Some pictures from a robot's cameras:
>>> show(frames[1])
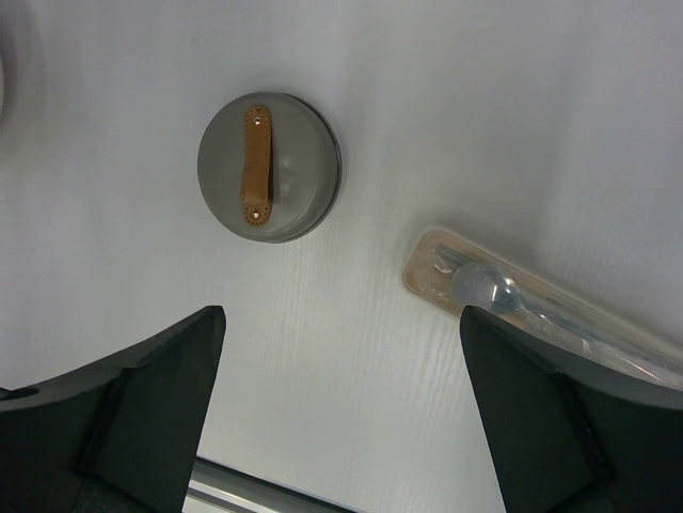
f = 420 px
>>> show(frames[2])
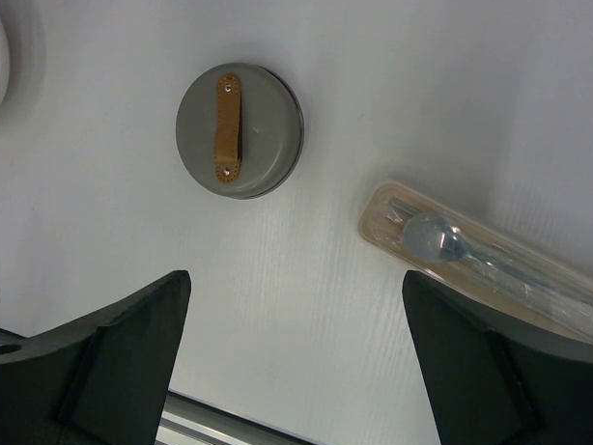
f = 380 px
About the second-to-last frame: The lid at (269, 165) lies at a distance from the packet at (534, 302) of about 19.7 cm.
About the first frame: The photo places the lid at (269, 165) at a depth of 28.3 cm.
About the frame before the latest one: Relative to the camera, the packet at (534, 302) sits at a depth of 27.0 cm.
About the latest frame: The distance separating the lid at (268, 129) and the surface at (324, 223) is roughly 8.6 cm.
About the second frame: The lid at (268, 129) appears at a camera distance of 28.9 cm.
